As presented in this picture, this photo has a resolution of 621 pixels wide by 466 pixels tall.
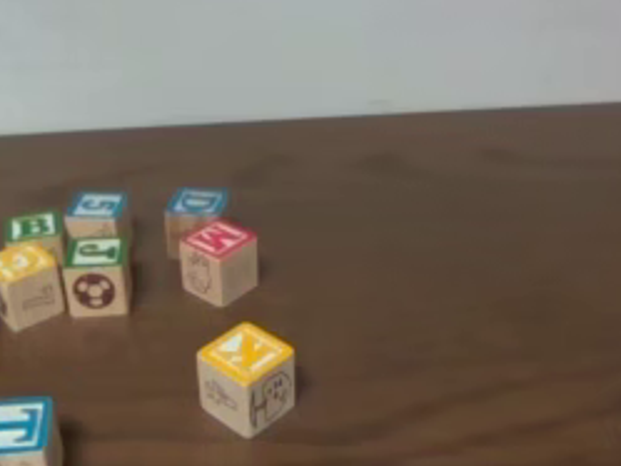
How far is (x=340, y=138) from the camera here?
0.59 m

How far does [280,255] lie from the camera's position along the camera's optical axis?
45.9 centimetres

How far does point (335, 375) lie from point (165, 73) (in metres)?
0.31

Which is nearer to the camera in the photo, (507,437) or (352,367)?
(507,437)

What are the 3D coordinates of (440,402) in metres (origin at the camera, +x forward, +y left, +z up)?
(0.357, -0.054, -0.073)

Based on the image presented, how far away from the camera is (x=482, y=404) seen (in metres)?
0.36

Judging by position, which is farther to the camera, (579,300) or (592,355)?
(579,300)

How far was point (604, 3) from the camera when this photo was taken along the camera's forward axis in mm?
603

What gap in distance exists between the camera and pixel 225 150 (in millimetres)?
579

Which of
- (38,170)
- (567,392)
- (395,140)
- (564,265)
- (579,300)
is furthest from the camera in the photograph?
(395,140)

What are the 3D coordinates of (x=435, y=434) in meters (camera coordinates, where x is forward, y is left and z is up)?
(0.341, -0.050, -0.083)

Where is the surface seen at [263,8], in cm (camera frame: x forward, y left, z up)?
(57.8, 3.5, 15.9)

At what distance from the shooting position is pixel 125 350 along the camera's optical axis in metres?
0.38

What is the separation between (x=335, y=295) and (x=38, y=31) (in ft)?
1.02

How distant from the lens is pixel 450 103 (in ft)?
2.07

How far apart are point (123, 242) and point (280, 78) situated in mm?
241

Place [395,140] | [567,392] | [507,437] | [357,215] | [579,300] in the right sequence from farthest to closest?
1. [395,140]
2. [357,215]
3. [579,300]
4. [567,392]
5. [507,437]

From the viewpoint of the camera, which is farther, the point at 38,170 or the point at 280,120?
the point at 280,120

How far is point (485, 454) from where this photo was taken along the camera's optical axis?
1.089ft

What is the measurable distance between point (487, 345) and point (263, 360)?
11.8cm

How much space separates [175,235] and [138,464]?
0.501 ft

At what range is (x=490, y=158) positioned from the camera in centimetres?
56.5

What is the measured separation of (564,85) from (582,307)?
26.1 cm
